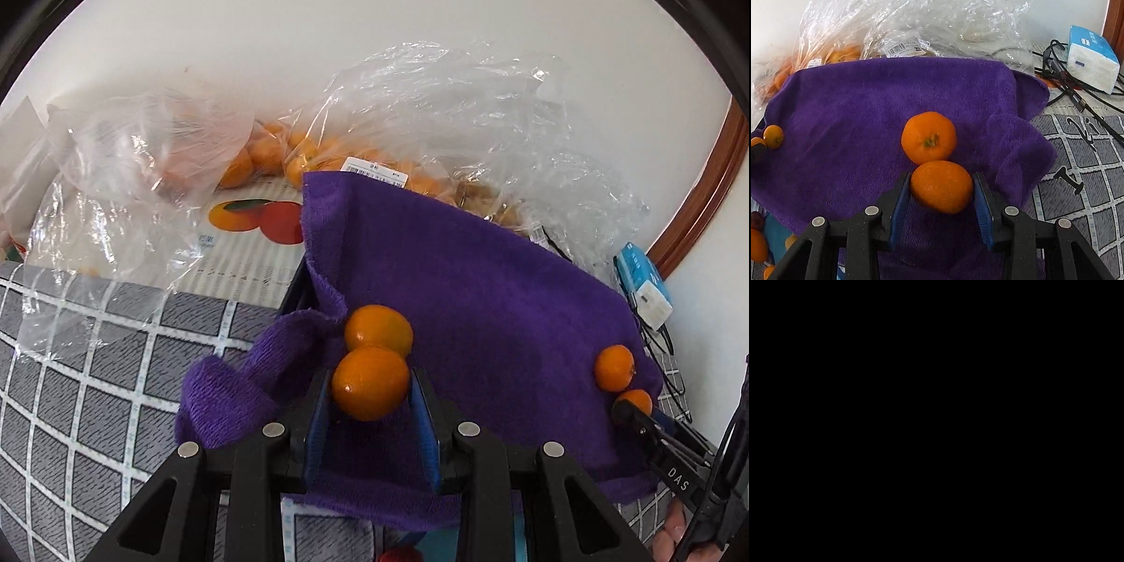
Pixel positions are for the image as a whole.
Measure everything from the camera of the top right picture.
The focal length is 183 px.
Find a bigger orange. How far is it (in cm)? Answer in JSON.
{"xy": [942, 186], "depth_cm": 10.0}
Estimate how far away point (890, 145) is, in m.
0.165
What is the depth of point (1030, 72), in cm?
21.2
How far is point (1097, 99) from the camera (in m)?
0.188
